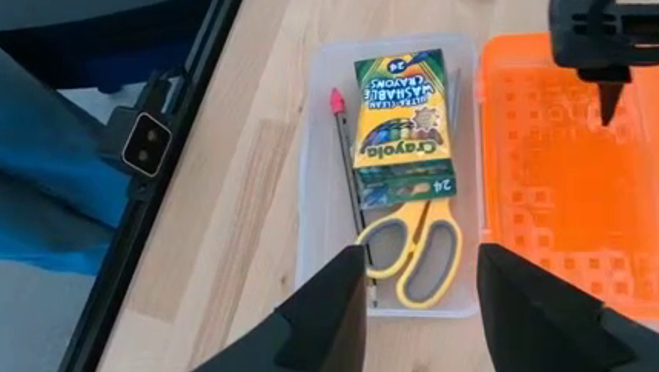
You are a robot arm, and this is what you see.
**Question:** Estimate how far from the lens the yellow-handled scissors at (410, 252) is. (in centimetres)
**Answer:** Maybe 36.5 cm.

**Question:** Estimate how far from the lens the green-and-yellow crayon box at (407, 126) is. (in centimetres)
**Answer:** Maybe 36.3 cm.

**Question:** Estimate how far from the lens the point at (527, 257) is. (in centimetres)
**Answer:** Maybe 35.2 cm.

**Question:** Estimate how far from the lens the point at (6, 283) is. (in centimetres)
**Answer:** Maybe 141.0 cm.

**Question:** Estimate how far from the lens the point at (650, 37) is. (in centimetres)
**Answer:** Maybe 25.1 cm.

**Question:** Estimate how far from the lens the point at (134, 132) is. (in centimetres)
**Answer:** Maybe 40.5 cm.

